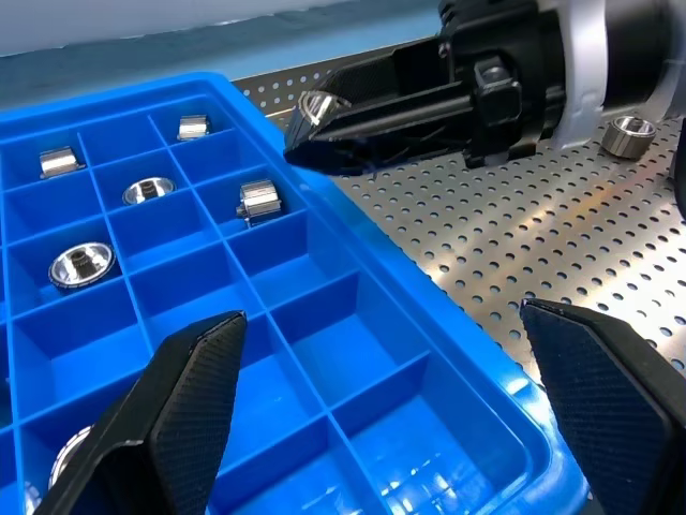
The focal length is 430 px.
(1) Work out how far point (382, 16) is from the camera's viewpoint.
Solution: I'd say 60.0 centimeters.
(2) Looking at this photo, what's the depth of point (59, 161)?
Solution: It's 27.3 centimeters away.
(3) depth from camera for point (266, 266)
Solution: Around 25.1 centimeters.
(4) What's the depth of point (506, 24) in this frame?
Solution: I'd say 12.7 centimeters.
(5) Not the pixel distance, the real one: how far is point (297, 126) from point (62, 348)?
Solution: Approximately 16.1 centimeters.
